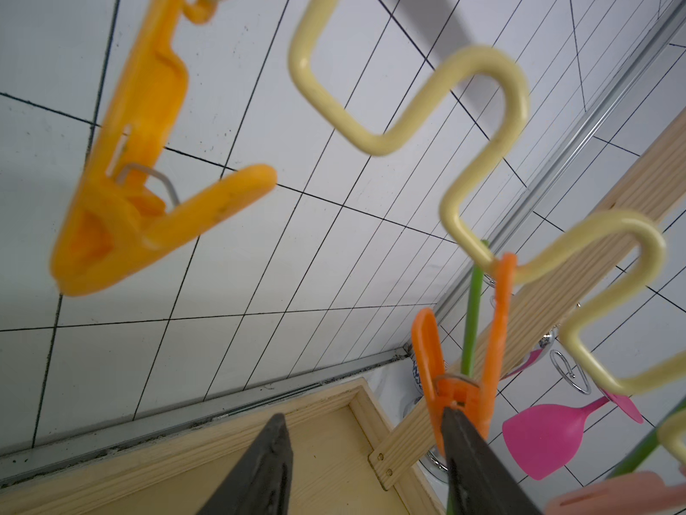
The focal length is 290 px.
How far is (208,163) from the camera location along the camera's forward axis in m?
0.229

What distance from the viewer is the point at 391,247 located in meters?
0.441

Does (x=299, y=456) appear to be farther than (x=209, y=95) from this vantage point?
Yes

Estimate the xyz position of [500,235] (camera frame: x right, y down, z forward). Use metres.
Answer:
(0.343, -0.045, 0.610)

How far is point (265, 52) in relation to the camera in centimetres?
20.2

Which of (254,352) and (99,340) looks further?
(254,352)

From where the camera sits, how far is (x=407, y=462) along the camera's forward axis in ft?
1.258

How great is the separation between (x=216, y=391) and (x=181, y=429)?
0.184 feet

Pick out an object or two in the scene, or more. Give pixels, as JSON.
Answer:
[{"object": "orange clip", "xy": [457, 383]}]

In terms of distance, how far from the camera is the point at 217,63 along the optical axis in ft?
0.633

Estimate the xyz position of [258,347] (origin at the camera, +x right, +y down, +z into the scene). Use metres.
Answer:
(-0.116, 0.118, 0.408)

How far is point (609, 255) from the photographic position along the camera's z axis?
258 mm

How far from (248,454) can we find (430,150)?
35.3 centimetres

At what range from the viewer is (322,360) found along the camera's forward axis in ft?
1.763

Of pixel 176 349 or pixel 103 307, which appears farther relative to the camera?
pixel 176 349

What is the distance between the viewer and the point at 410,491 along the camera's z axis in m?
0.392

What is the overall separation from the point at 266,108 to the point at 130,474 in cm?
30.7

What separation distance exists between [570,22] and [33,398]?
0.682m
